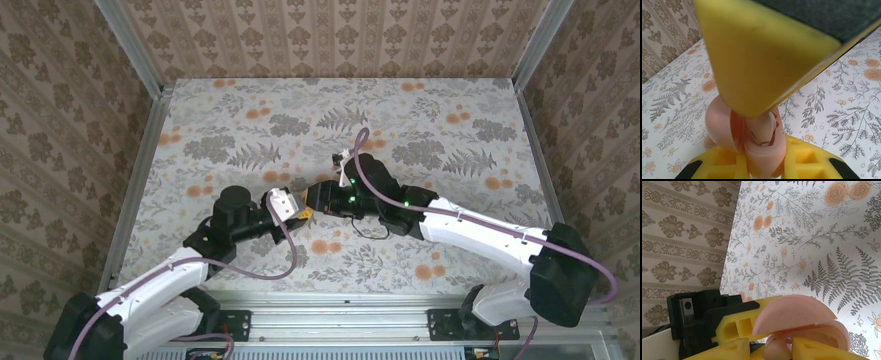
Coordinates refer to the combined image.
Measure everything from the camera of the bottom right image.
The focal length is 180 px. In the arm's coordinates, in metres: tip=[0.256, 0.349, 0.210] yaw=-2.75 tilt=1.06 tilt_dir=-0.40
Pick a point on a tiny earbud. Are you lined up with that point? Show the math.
Tiny earbud: pixel (773, 351)
Where the gripper would land if lowered straight down: (775, 344)
Offset right in the image ≈ -0.002 m
Offset up in the image ≈ -0.004 m
Image right, in the arm's axes = (cos(yaw), sin(yaw)) = (cos(-2.75), sin(-2.75)) = (-0.924, -0.382)
Image up, in the arm's axes = (-sin(yaw), cos(yaw)) = (0.382, -0.924)
Move = offset right × image right + offset up × image up = -0.002 × (-0.924, -0.382) + (-0.004) × (0.382, -0.924) = (0.000, 0.004) m
Target = tip + move = (0.256, 0.349) + (0.000, 0.004) = (0.256, 0.353) m
Length of the move = √(0.000² + 0.004²) = 0.004 m
Lined up (within 0.02 m)? 0.004 < 0.02, so yes
